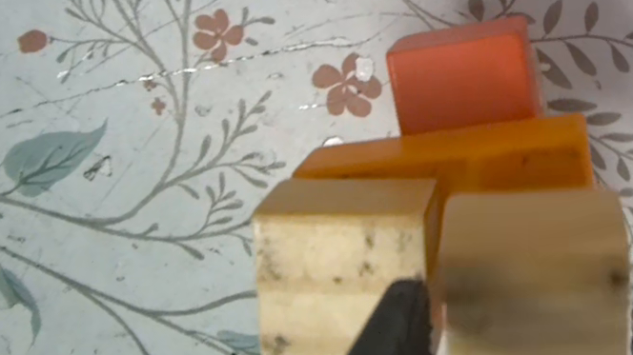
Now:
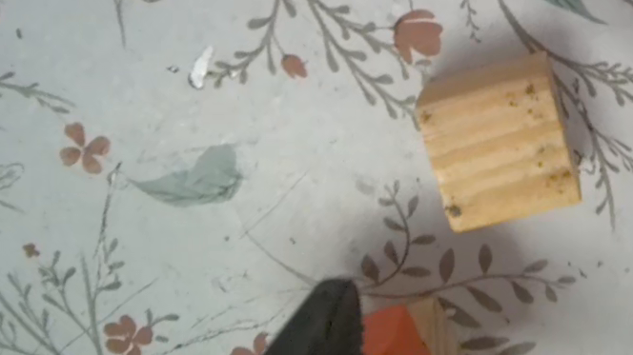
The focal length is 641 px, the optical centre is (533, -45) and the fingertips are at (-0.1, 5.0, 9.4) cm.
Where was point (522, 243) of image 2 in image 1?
[631, 7]
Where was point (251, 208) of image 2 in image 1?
out of view
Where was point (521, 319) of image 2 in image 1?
[613, 87]
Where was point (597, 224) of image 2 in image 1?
out of view
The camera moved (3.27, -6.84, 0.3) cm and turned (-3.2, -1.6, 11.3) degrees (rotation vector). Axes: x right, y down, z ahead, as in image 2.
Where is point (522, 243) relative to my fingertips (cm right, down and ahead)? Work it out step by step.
Same point in image 1: (631, 7)
Lens distortion: small
Without the rotation = (631, 7) rotated by (3.2, 1.6, -11.3) degrees = (654, -51)
Shift in y = -51 − 243 = -294 px
Pixels from centre = -51 − (-45) = -6 px
Depth = (focal length × move down − pixels from centre × move ahead) / shift = (641 × (-6.84) − (-6) × 0.3) / (-294) = (-4384.44 − (-1.8)) / (-294) = -4382.64 / (-294) = 14.9 cm
Right of the camera ≈ -0.2 cm
Down from the camera ≈ 6.3 cm
Offset = (right, down, depth) − fingertips = (-0.2, 6.3, 14.9) − (-0.1, 5.0, 9.4) = (-0.1, 1.3, 5.5) cm
Would the fingertips close on that exact spot? no
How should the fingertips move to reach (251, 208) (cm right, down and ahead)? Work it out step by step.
Same point in image 1: out of view, so can't triangulate
Estimated depth ≈ 15.9 cm
Right of the camera ≈ -7.0 cm
Down from the camera ≈ 5.9 cm
Offset = (right, down, depth) − fingertips = (-7.0, 5.9, 15.9) − (-0.1, 5.0, 9.4) = (-6.9, 0.9, 6.5) cm
Would the fingertips close on that exact spot? no
